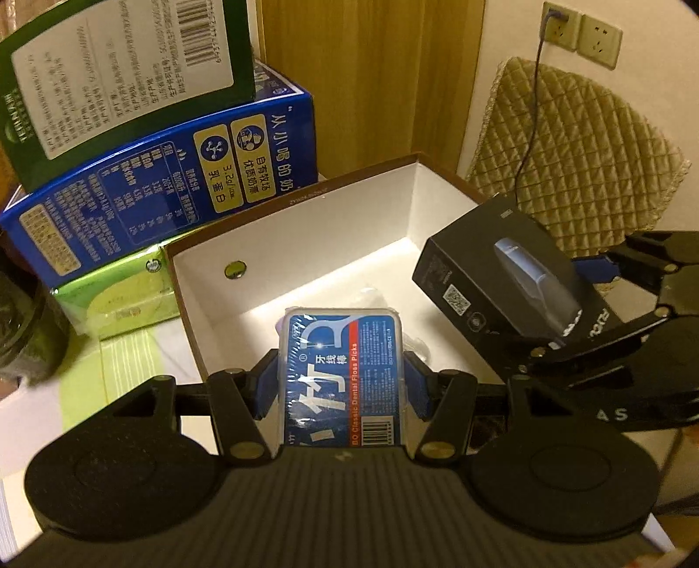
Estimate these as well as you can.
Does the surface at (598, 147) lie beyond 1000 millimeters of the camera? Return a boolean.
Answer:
False
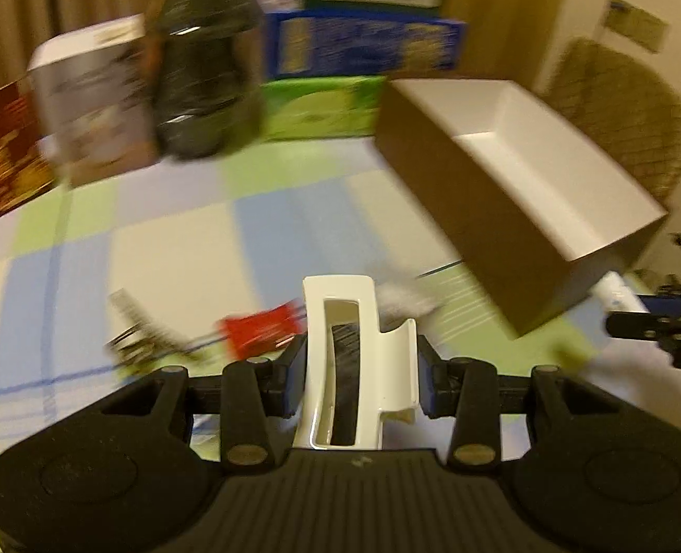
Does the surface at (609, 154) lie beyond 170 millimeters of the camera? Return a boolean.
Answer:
True
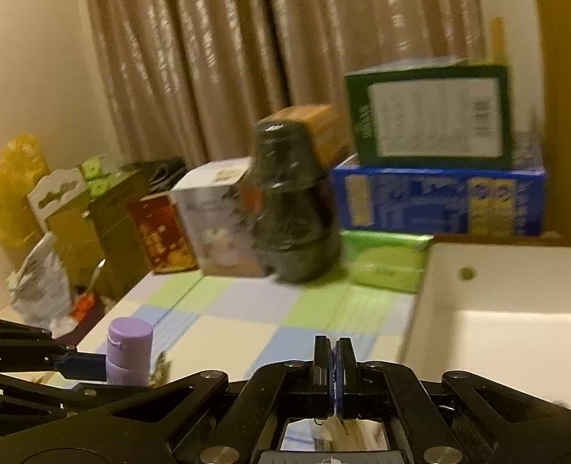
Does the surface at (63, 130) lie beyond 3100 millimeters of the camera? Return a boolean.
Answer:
False
